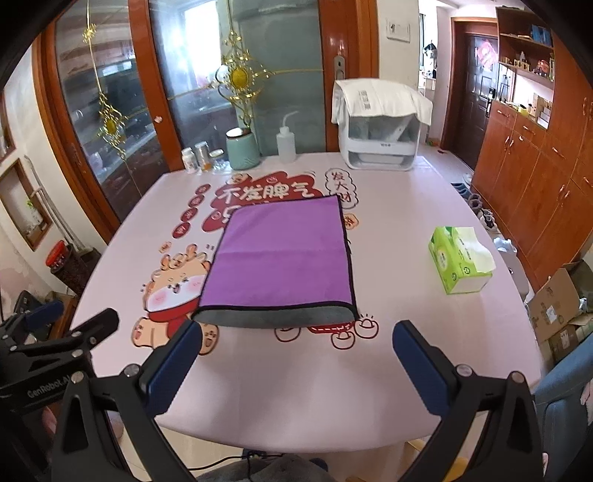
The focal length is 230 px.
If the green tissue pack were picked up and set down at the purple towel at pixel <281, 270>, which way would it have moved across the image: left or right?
left
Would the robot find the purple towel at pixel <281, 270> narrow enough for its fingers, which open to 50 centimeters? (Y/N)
Y
